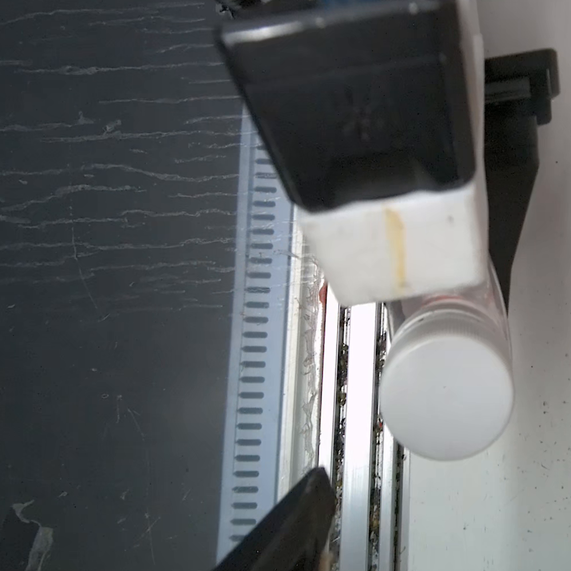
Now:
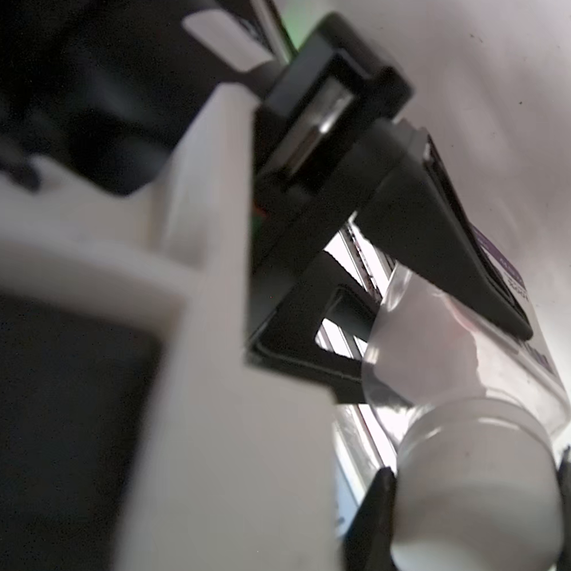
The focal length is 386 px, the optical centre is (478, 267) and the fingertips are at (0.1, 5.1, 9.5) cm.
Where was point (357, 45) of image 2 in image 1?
[554, 72]
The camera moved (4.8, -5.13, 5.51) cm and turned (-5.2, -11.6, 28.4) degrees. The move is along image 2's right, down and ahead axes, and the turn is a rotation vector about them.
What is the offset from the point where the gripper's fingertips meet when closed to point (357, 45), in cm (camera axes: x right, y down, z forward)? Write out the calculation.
In image 1: (554, 72)
Lens distortion: small
Corrected for the turn = (554, 72) rotated by (5.2, 11.6, -28.4) degrees = (519, -15)
Parallax in x = 519 - 357 = 162 px
Pixels from centre = 519 - 478 = 41 px
Depth = (focal length * move right - pixels from centre * move ahead) / parallax = (386 * 4.8 - 41 * 5.51) / 162 = (1852.8 - 225.91) / 162 = 1626.89 / 162 = 10.0 cm
Right of the camera: about -3.1 cm
Down from the camera: about -5.4 cm
From the fingertips = (right, down, depth) - fingertips = (-3.1, -5.4, 10.0) - (0.1, 5.1, 9.5) = (-3.2, -10.5, 0.5) cm
Between the fingers? no
